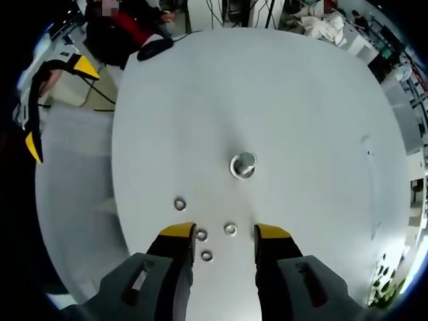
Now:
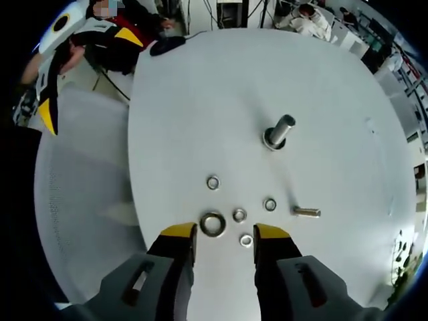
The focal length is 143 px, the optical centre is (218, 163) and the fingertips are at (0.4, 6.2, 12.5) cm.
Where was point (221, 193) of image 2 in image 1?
[187, 214]
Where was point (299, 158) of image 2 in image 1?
[268, 187]
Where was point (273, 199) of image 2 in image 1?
[234, 224]
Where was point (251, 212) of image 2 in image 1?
[212, 234]
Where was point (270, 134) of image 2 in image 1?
[235, 165]
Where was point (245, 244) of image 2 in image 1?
[206, 260]
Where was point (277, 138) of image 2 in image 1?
[244, 169]
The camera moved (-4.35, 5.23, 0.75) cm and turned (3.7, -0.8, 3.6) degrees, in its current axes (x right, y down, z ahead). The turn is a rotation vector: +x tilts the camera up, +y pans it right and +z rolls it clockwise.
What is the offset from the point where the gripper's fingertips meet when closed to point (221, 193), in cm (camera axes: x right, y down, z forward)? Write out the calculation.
In image 1: (187, 214)
Lens distortion: too large to triangulate
Depth by eye ≈ 18.9 cm
Right of the camera = (x − centre x) × depth / focal length = (221 − 218) × 18.9 / 143 = 0.4 cm
Down from the camera = (y − centre y) × depth / focal length = (193 − 163) × 18.9 / 143 = 4.0 cm
From the fingertips = (right, down, depth) − fingertips = (0.4, 4.0, 18.9) − (0.4, 6.2, 12.5) = (0.0, -2.2, 6.4) cm
Between the fingers? no
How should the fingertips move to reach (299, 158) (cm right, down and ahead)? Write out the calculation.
In image 1: (268, 187)
Lens distortion: too large to triangulate
Depth by eye ≈ 19.6 cm
Right of the camera ≈ 12.5 cm
Down from the camera ≈ -0.9 cm
From the fingertips = (right, down, depth) − fingertips = (12.5, -0.9, 19.6) − (0.4, 6.2, 12.5) = (12.1, -7.1, 7.1) cm
Between the fingers? no
